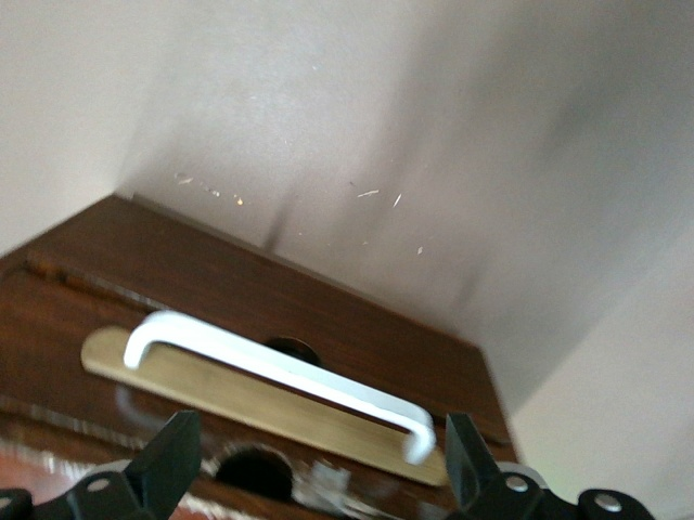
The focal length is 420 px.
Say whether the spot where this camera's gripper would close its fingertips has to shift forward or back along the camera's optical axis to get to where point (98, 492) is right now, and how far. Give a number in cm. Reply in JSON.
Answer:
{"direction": "back", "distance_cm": 6.2}

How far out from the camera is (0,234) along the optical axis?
0.352 metres

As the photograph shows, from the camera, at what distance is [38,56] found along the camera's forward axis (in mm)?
287

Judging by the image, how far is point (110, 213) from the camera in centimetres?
29.8

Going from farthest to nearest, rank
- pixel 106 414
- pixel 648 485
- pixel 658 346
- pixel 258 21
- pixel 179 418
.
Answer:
pixel 648 485
pixel 658 346
pixel 258 21
pixel 106 414
pixel 179 418

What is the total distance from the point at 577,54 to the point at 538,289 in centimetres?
18.1

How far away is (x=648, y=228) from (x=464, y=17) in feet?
0.709

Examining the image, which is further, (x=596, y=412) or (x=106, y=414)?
(x=596, y=412)

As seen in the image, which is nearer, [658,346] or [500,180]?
[500,180]

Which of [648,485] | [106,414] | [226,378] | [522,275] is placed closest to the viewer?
[106,414]

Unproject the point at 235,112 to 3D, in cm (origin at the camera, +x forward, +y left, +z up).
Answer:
(30.0, 8.2, 10.9)

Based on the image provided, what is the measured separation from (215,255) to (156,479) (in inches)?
8.41

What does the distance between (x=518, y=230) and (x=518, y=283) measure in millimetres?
49

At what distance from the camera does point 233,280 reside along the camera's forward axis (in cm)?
30.0

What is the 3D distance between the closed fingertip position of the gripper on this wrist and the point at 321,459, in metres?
0.054

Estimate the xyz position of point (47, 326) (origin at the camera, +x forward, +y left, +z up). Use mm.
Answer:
(203, 148, -30)

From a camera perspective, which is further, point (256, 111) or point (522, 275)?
point (522, 275)

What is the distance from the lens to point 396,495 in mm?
207

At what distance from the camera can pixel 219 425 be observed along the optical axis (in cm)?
19.9

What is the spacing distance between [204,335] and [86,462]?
0.219 feet

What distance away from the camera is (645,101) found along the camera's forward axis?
0.938 ft

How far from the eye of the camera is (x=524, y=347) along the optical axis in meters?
0.387

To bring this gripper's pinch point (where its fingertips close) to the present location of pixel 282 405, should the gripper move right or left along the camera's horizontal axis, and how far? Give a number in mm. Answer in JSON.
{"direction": "left", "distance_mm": 26}

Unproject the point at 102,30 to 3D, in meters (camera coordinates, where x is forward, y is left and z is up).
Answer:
(0.278, 0.166, 0.156)

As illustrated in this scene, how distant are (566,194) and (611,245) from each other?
0.062m

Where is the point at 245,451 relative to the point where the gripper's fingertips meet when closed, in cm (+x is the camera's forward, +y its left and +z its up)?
(3.1, 3.9, -2.5)

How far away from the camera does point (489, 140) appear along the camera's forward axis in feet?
0.992
